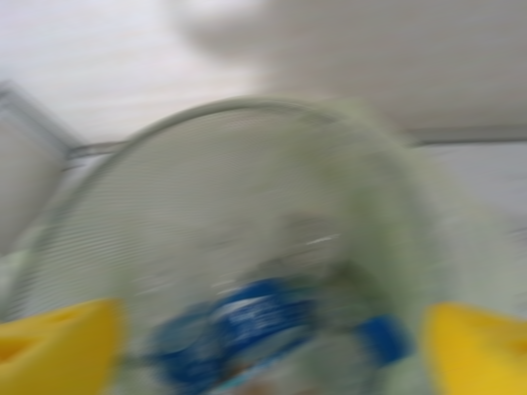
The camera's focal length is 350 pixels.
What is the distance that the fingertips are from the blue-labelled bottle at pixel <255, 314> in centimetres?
The gap between the jaw tips and the blue-labelled bottle at pixel <255, 314> is about 19.7 cm.
